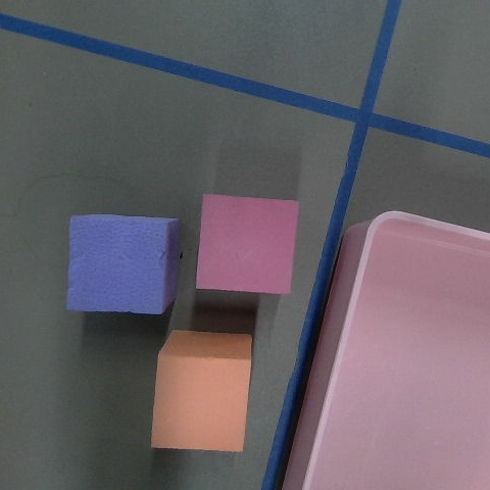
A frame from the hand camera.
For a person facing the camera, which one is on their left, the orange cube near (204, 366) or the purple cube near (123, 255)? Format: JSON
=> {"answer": "the orange cube"}
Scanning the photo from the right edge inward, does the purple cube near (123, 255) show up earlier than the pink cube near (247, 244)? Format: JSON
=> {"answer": "no"}
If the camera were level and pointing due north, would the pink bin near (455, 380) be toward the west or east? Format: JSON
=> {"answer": "east"}
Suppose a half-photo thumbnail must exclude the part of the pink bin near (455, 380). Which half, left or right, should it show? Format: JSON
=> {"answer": "left"}
